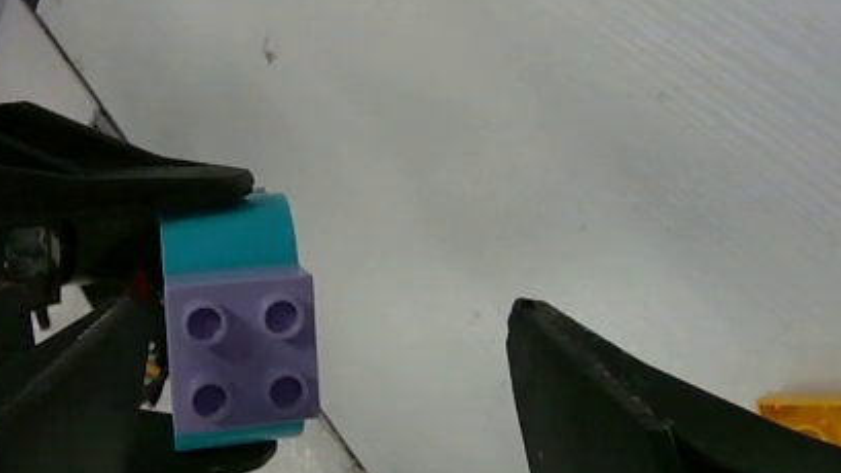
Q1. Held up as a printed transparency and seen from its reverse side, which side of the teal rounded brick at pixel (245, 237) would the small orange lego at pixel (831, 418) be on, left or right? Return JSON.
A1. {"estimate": "left"}

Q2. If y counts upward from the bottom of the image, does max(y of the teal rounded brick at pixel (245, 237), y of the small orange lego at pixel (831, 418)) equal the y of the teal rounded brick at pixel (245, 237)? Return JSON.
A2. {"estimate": "yes"}

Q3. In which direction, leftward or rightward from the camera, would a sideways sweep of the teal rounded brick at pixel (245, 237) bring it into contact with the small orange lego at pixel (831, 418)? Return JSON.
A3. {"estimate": "rightward"}

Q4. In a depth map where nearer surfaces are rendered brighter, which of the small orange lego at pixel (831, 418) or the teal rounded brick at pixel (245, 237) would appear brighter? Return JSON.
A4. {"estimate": "the teal rounded brick"}

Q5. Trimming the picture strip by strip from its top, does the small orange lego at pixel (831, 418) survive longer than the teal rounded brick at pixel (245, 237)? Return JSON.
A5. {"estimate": "yes"}

